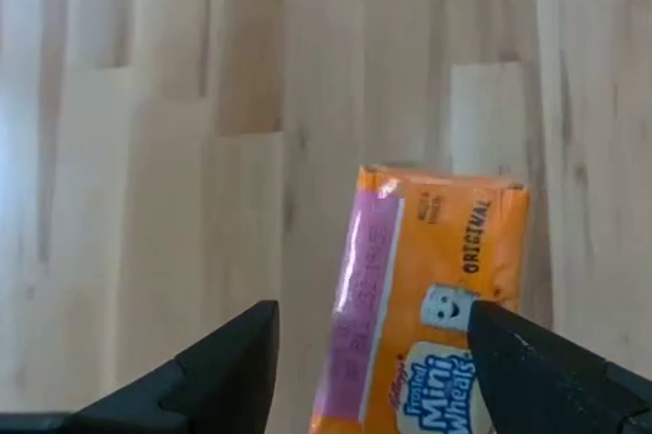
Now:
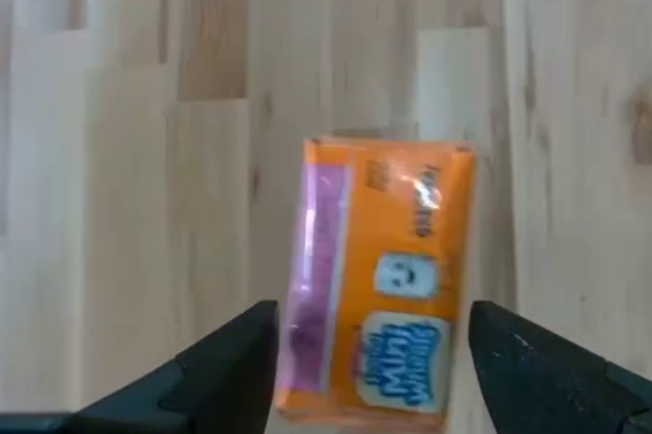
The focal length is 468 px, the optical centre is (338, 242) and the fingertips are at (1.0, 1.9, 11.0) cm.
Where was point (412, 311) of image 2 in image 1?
[455, 343]
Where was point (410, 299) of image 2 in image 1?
[454, 332]
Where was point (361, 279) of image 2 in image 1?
[407, 309]
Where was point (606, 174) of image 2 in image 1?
[649, 208]
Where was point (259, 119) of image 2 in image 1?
[294, 152]
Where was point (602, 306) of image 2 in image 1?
[646, 347]
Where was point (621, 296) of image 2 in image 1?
out of view
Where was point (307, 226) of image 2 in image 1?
[354, 253]
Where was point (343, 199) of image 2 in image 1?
[393, 228]
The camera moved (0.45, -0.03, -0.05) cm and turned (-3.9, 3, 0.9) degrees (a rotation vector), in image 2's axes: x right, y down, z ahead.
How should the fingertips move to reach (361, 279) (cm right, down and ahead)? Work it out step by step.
Match in image 1: (407, 309)
Lens distortion: small
Corrected for the turn = (407, 309) rotated by (3.9, -3, -0.9) degrees = (382, 276)
Parallax in x = 382 - 361 = 21 px
Pixels from centre = 382 - 338 = 44 px
Depth = (focal length * move right - pixels from centre * move ahead) / parallax = (468 * 0.45 - 44 * (-0.05)) / 21 = (210.6 - (-2.2)) / 21 = 212.8 / 21 = 10.1 cm
Right of the camera = (x - centre x) * depth / focal length = (361 - 338) * 10.1 / 468 = 0.5 cm
Down from the camera = (y - centre y) * depth / focal length = (279 - 242) * 10.1 / 468 = 0.8 cm
From the fingertips = (right, down, depth) - fingertips = (0.5, 0.8, 10.1) - (1.0, 1.9, 11.0) = (-0.5, -1.1, -0.9) cm
Would closing now pinch that exact spot? maybe
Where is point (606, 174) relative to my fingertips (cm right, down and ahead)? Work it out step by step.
Match in image 1: (649, 208)
Lens distortion: small
Corrected for the turn = (649, 208) rotated by (3.9, -3, -0.9) degrees = (616, 173)
Parallax in x = 616 - 606 = 10 px
Pixels from centre = 616 - 338 = 278 px
Depth = (focal length * move right - pixels from centre * move ahead) / parallax = (468 * 0.45 - 278 * (-0.05)) / 10 = (210.6 - (-13.9)) / 10 = 224.5 / 10 = 22.4 cm
Right of the camera = (x - centre x) * depth / focal length = (606 - 338) * 22.4 / 468 = 12.8 cm
Down from the camera = (y - centre y) * depth / focal length = (174 - 242) * 22.4 / 468 = -3.3 cm
From the fingertips = (right, down, depth) - fingertips = (12.8, -3.3, 22.4) - (1.0, 1.9, 11.0) = (11.8, -5.2, 11.4) cm
Would closing now pinch that exact spot? no
